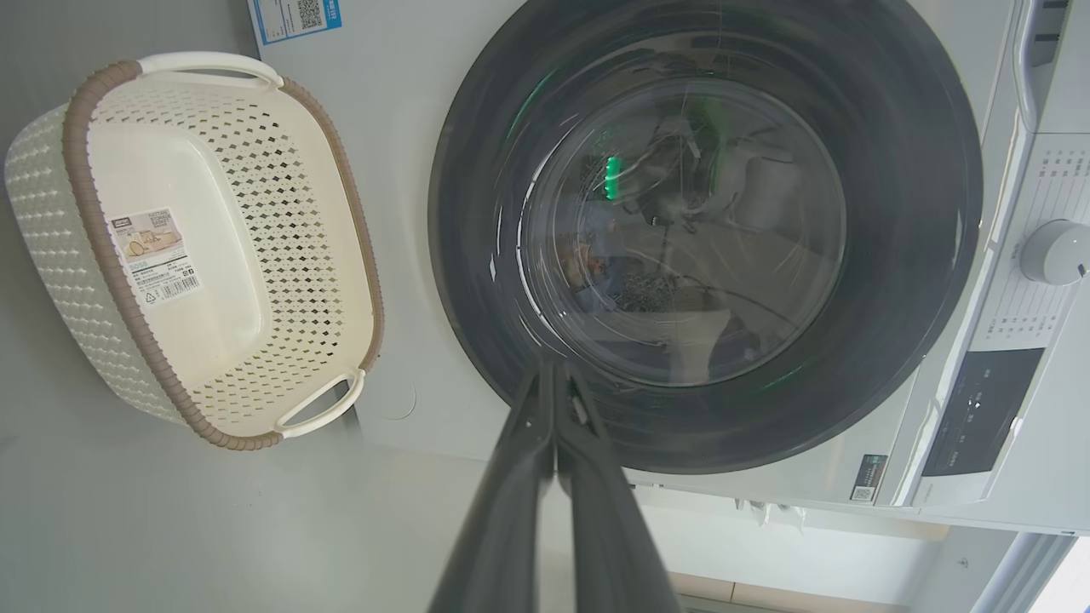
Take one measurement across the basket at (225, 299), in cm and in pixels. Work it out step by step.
Actual size ≈ 27.3 cm
Opposite edges: (130, 61), (281, 438)
Apparent size = √((281 - 130)² + (438 - 61)²) = 406 px
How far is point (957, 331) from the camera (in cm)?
35.2
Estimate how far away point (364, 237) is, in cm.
43.4
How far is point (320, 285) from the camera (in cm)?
45.8
